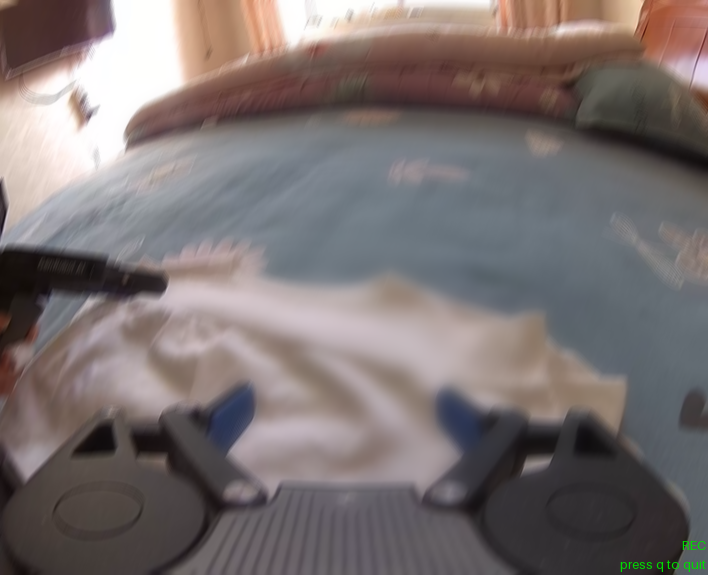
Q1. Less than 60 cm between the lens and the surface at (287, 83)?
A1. No.

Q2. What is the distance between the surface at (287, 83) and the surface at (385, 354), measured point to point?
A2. About 99.6 cm.

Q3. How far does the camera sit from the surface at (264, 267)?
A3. About 32.0 cm.

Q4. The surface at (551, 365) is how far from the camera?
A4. About 18.0 cm.

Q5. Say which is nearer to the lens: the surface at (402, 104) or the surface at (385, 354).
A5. The surface at (385, 354).

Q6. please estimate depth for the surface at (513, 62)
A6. About 68.6 cm.

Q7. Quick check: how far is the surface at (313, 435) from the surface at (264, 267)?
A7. About 18.9 cm.

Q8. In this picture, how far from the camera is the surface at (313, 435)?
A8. About 16.8 cm.

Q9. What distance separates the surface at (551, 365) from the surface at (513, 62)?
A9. About 84.8 cm.

